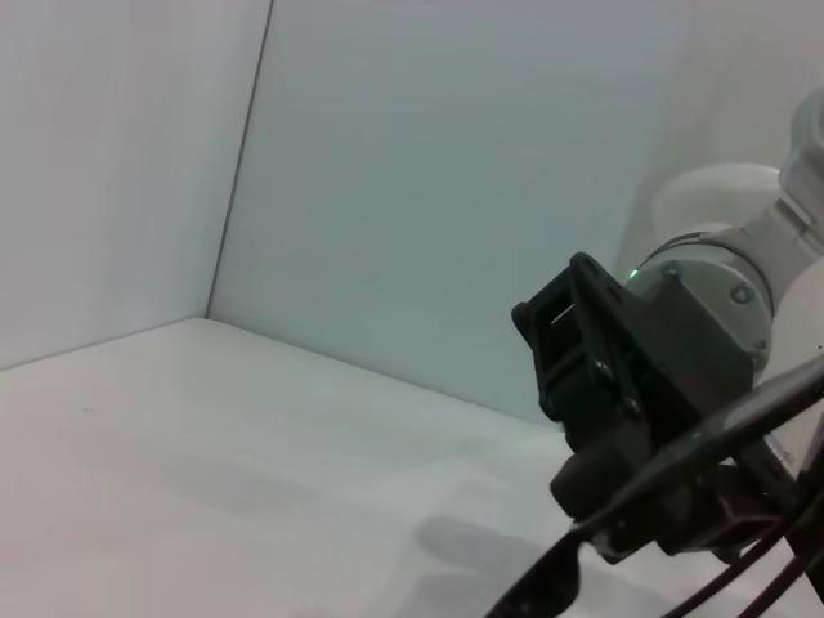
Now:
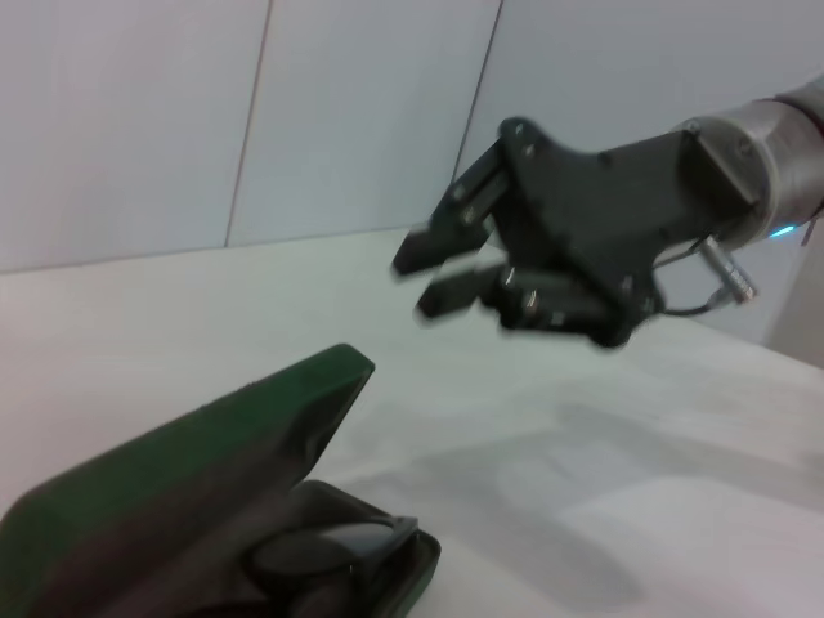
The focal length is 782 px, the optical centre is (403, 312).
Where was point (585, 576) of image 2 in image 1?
out of view
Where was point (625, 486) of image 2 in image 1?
out of view
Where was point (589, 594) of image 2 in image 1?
out of view
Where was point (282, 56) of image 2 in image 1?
out of view
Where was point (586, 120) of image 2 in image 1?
[362, 198]
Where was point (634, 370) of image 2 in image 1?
[441, 498]
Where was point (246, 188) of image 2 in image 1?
out of view
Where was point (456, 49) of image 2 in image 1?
[209, 120]
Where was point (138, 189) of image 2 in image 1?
out of view
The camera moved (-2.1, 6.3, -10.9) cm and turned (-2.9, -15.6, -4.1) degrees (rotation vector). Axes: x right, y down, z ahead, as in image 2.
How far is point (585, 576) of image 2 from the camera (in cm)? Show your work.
In image 1: out of view, so can't triangulate
Estimated depth ≈ 34.5 cm
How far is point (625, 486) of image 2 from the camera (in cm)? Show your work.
In image 1: out of view, so can't triangulate
Estimated depth ≈ 43.7 cm
